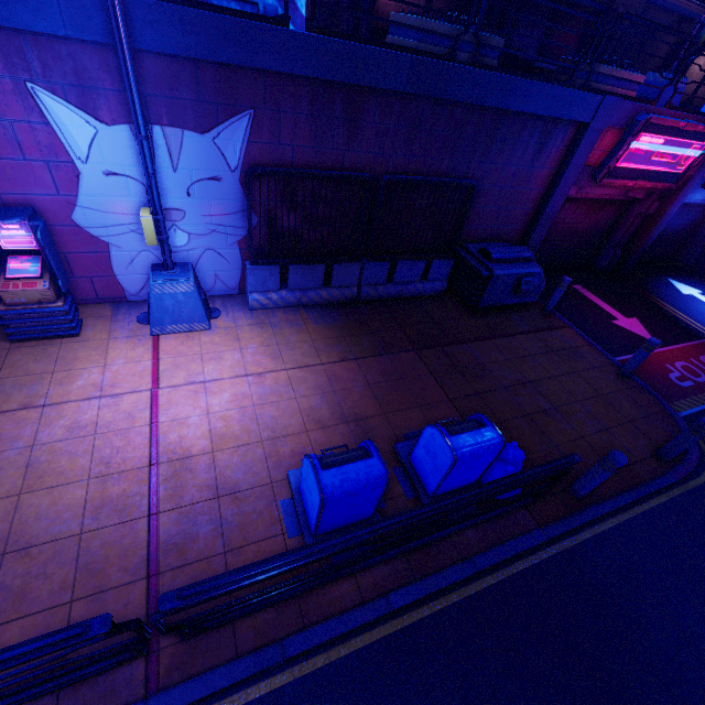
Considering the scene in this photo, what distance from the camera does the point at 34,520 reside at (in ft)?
13.5

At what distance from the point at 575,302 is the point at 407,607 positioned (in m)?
10.2

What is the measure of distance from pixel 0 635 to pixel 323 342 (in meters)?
5.61

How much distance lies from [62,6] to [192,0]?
1522mm

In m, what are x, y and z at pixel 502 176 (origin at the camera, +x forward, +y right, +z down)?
(8.44, 3.60, -4.21)

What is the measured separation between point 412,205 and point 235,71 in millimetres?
4265

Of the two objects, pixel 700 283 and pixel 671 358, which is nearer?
pixel 671 358

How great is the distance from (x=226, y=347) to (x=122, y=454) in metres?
2.50

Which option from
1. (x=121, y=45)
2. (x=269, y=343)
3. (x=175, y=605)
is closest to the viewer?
(x=175, y=605)

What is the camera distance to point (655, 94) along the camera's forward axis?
9312 millimetres

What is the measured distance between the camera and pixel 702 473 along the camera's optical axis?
6.61 m

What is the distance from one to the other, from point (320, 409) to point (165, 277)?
3614 millimetres

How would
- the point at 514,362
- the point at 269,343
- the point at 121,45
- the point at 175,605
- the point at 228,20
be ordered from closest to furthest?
1. the point at 175,605
2. the point at 121,45
3. the point at 228,20
4. the point at 269,343
5. the point at 514,362

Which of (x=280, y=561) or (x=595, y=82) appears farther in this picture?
(x=595, y=82)

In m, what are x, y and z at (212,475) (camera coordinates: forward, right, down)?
(4.85, -1.93, 1.69)

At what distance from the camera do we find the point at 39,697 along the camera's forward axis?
3.13 m

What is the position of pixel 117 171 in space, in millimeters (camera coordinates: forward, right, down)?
(5703, -3805, -2932)

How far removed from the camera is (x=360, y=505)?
4.21 m

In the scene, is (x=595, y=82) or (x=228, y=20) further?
(x=595, y=82)

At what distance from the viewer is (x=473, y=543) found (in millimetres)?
4754

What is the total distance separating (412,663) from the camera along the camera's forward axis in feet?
12.7

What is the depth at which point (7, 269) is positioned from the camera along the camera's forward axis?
18.4 ft

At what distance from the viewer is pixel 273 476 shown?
499 cm
